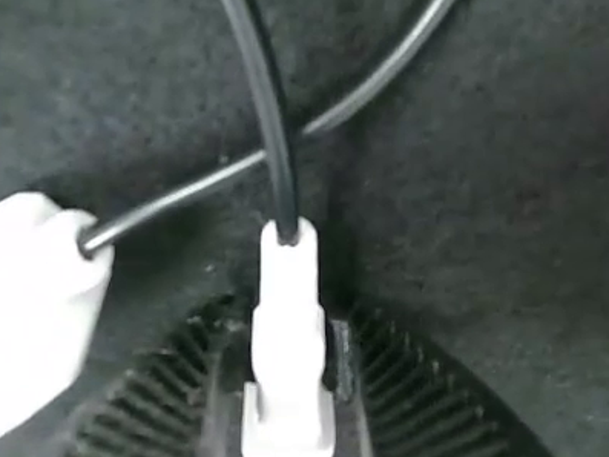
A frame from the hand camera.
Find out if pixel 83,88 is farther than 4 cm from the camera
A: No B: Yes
B: Yes
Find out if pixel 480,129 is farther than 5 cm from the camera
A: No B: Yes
B: Yes
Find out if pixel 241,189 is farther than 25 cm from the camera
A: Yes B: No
B: No
